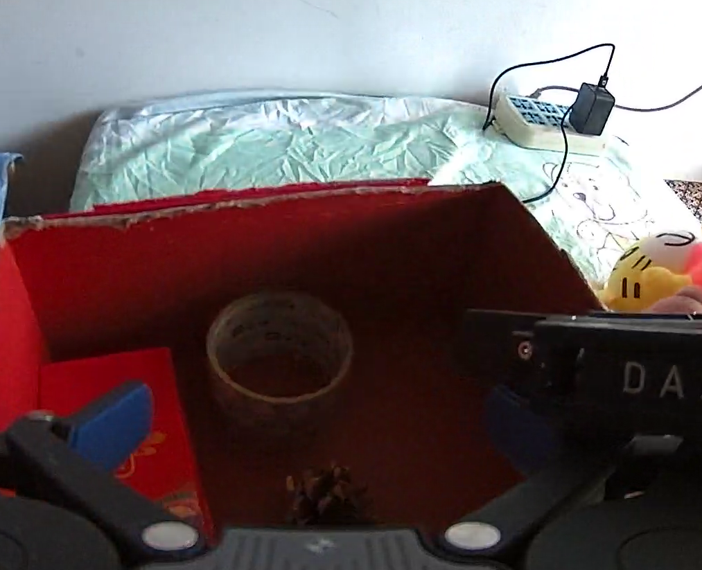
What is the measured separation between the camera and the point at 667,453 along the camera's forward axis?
0.08m

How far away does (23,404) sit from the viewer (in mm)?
200

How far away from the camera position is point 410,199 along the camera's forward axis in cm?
28.2

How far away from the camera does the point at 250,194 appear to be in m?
0.25

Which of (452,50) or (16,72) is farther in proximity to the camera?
(452,50)

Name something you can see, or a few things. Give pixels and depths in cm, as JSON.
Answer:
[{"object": "black adapter", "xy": [592, 109], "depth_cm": 58.5}, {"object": "red packet", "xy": [168, 402], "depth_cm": 24.6}, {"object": "green bedsheet", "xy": [274, 147], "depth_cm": 51.9}, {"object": "pine cone", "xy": [330, 496], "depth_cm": 22.1}, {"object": "red open cardboard box", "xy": [198, 244], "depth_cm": 25.3}]

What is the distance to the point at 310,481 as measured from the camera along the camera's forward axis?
0.23 meters

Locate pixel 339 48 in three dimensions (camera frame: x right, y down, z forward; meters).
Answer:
(-0.011, -0.283, 0.574)

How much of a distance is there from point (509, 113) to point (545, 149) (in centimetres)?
6.5

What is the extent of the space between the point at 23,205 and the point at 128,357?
470 millimetres

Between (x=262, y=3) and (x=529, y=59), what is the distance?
15.00 inches

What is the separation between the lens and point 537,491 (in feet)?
0.24

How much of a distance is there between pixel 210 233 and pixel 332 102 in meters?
0.40

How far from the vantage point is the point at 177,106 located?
534 mm

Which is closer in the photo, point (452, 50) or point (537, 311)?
point (537, 311)

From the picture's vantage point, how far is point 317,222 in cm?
27.1

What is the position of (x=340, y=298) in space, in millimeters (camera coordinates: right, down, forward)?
(-6, 9, 323)

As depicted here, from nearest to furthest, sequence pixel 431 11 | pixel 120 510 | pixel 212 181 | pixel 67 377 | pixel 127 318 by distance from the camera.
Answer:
pixel 120 510, pixel 67 377, pixel 127 318, pixel 212 181, pixel 431 11
